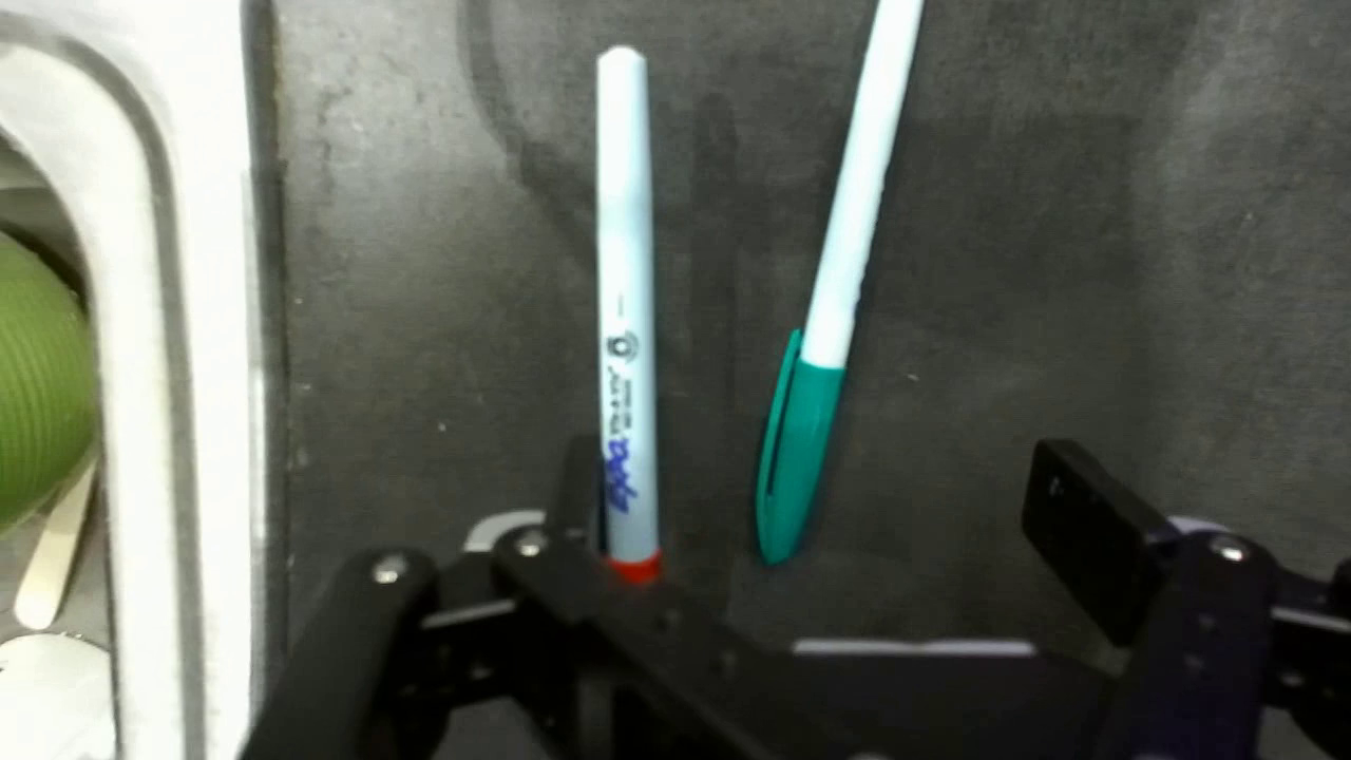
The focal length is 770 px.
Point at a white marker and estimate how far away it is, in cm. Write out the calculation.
Pixel: (621, 67)
Edge pixels: (599, 314), (654, 313)
Size in pixels = sqrt((654 - 599)**2 + (314 - 313)**2) = 55 px
Physical size ~ 1.1 cm
Depth = focal length * physical size / size in pixels = 770 * 1.1 / 55 = 15.4 cm
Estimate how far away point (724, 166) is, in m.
0.174
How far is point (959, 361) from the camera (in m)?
0.185
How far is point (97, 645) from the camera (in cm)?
35.7
